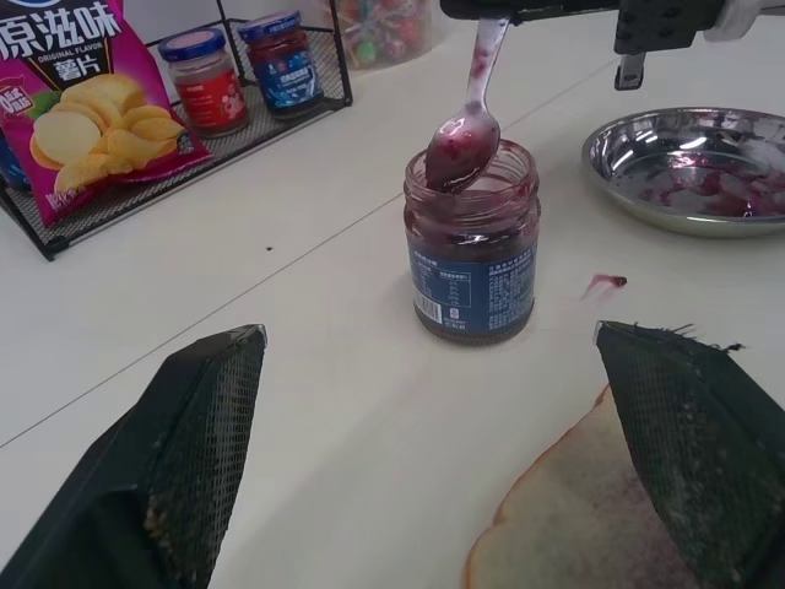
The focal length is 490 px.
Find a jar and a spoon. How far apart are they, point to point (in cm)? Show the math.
Jar: pixel (472, 238), depth ≈ 19.2 cm
Spoon: pixel (464, 144), depth ≈ 18.5 cm
Gap in the image plane ≈ 3.5 cm
Depth gap = 19.2 - 18.5 = 0.7 cm
Distance = sqrt(gap in the image plane^2 + depth gap^2) = sqrt(3.5^2 + 0.7^2) = 3.6 cm
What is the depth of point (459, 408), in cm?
21.0
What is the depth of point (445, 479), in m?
0.186
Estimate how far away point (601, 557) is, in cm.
14.4
